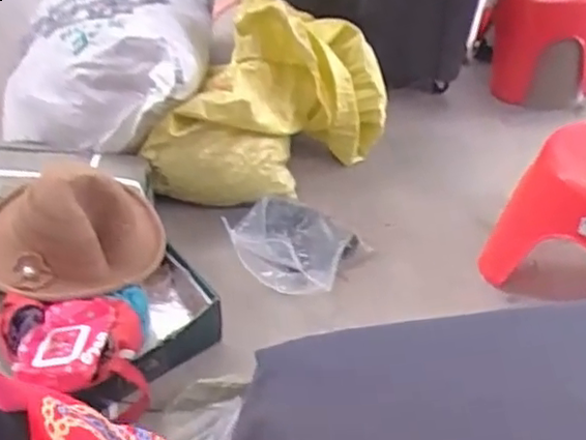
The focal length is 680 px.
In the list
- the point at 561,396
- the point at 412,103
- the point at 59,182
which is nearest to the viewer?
the point at 561,396

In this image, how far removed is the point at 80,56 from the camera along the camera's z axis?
4.019ft

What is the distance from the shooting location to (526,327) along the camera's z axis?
0.56 m

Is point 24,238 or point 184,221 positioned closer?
point 24,238

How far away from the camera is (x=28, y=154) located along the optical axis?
49.12 inches

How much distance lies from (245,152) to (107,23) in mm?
352

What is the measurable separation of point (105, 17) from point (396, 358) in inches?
38.55

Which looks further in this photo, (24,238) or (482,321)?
(24,238)

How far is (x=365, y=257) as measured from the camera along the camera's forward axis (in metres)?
1.27

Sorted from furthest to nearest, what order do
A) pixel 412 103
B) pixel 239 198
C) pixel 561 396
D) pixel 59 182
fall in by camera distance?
pixel 412 103 > pixel 239 198 > pixel 59 182 > pixel 561 396

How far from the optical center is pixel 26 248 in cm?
104.5

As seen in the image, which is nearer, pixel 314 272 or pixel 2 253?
pixel 2 253

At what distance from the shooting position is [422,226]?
1424mm

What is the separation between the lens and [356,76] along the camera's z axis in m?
1.41

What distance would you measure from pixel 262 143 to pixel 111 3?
0.41 metres

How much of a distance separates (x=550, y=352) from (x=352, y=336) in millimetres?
165

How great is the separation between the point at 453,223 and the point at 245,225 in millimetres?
467

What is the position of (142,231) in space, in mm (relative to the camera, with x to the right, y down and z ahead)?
(-246, 18, 1120)

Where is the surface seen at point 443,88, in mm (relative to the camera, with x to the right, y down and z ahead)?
(381, -332, 1691)

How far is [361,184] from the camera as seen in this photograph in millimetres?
1423

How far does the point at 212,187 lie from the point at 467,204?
1.822 feet

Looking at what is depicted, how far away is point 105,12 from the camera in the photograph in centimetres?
131.5

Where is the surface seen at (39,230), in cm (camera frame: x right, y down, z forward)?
(-38.2, 1.5, 103.8)
